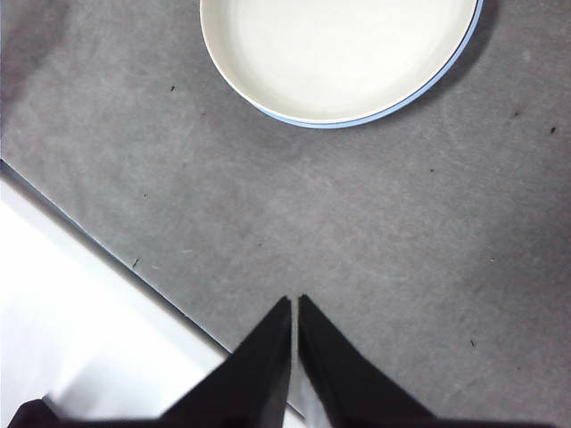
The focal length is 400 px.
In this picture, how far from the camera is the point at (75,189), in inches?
approximately 15.0 in
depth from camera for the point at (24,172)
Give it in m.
approximately 0.406 m
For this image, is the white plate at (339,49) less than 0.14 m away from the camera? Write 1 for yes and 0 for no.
0
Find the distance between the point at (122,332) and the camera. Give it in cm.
approximately 33.9 cm
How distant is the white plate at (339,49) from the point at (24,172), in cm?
approximately 33.1 cm
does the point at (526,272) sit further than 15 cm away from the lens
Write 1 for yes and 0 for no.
1
